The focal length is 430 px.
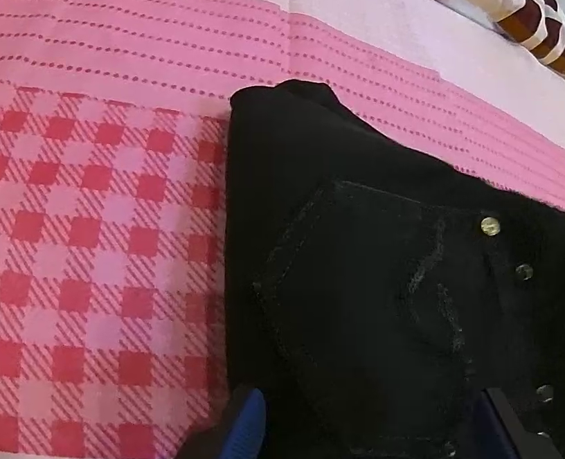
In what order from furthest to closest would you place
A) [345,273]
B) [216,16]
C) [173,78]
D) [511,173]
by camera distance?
[511,173] > [216,16] > [173,78] > [345,273]

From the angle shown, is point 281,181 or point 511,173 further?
point 511,173

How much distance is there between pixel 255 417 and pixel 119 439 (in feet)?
0.22

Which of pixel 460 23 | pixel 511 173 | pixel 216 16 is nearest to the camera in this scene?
pixel 216 16

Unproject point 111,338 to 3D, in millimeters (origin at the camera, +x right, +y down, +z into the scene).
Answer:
(-67, 39, 153)

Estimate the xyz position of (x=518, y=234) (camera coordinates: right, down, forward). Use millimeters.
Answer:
(117, 0, 191)

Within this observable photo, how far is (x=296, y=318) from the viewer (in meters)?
0.16

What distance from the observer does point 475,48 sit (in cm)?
44.5

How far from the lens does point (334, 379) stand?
148 mm

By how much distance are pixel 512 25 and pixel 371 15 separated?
289 millimetres

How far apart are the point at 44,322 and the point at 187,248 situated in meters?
0.07

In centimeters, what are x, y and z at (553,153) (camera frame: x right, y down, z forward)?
(30.2, -9.7, 41.3)

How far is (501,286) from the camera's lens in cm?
18.3

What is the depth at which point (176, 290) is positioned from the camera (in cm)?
17.3

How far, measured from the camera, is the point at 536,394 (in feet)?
0.55

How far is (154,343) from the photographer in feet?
0.52

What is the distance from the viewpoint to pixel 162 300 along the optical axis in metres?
0.17

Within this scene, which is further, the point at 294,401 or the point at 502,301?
the point at 502,301

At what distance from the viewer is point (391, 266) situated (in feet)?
0.57

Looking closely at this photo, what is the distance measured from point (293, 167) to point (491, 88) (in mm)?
333

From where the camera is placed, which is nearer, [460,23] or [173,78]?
[173,78]

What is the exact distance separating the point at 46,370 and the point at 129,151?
0.343 ft

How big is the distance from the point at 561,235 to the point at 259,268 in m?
0.15
